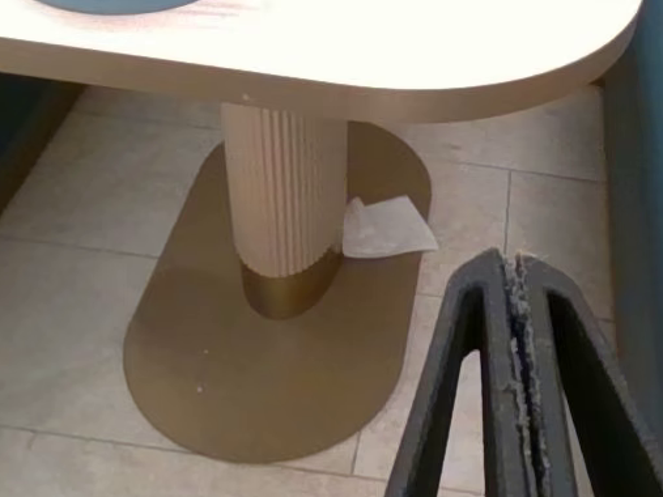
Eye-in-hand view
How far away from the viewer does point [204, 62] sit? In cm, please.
39.1 centimetres
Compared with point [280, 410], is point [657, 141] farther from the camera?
no
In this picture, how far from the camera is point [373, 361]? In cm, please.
117.2 centimetres
